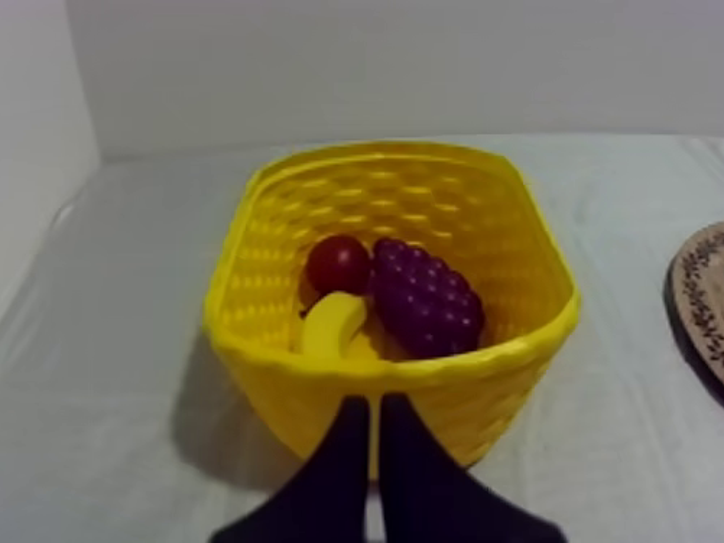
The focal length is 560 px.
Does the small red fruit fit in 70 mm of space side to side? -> Yes
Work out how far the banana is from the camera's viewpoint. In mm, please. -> About 393 mm
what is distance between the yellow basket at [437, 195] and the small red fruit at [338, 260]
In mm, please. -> About 91 mm
